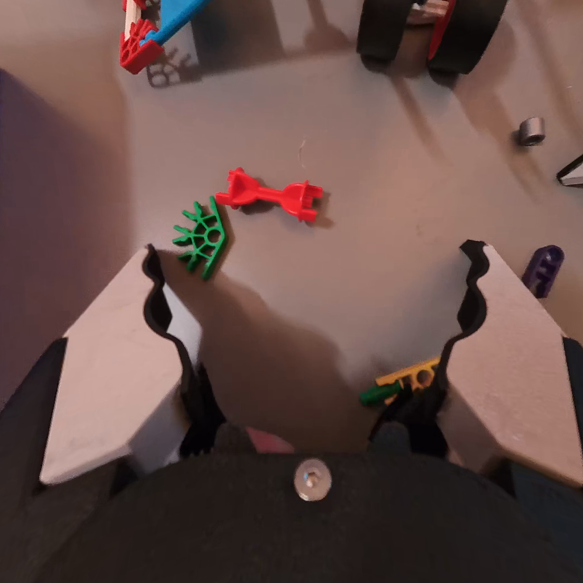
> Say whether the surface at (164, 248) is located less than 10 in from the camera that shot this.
yes
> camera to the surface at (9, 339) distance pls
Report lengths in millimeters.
151 mm
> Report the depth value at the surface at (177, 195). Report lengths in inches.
5.9 in
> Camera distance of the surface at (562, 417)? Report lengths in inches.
2.4 in
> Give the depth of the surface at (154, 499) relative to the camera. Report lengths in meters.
0.052 m
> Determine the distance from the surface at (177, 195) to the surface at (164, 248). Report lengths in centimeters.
2.6 cm
